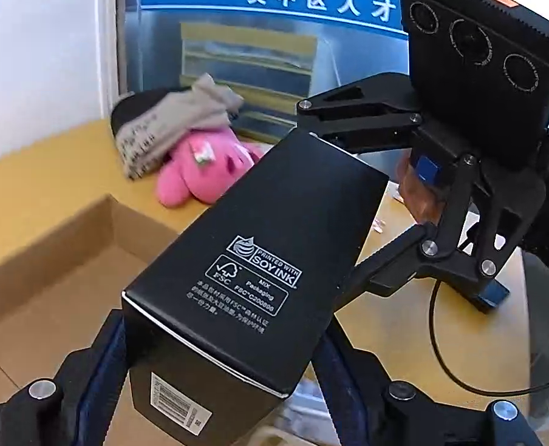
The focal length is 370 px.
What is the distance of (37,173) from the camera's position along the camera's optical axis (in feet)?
2.396

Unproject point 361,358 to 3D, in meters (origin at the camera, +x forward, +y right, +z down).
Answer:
(0.096, 0.025, 0.037)

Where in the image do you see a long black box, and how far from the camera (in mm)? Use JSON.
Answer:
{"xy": [256, 286], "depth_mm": 99}

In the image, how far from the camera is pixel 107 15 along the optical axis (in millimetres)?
881

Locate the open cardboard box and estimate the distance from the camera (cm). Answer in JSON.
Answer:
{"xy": [56, 310], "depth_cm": 40.7}

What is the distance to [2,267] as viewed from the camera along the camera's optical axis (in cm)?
35.4

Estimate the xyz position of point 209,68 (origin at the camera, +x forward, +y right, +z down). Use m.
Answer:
(0.971, -0.172, -0.436)

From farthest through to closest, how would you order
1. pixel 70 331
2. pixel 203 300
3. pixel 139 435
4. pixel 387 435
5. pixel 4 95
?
pixel 4 95, pixel 70 331, pixel 139 435, pixel 203 300, pixel 387 435

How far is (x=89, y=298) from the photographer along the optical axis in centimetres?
43.7

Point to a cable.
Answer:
(531, 389)

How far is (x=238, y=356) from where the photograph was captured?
3.36 inches

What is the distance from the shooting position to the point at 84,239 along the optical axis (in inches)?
18.63

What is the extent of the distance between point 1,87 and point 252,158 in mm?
654

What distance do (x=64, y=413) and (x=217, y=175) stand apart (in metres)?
0.576

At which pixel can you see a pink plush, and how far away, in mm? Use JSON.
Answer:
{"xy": [201, 176], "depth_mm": 634}

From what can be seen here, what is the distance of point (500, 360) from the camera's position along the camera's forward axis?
1.436ft

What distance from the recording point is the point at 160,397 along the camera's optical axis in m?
0.114

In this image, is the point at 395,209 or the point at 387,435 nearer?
the point at 387,435

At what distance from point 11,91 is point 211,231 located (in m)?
0.939

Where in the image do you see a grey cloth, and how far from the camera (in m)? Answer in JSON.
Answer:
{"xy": [165, 128], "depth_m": 0.707}

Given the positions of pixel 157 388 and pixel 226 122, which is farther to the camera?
pixel 226 122

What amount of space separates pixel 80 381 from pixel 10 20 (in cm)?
95.5
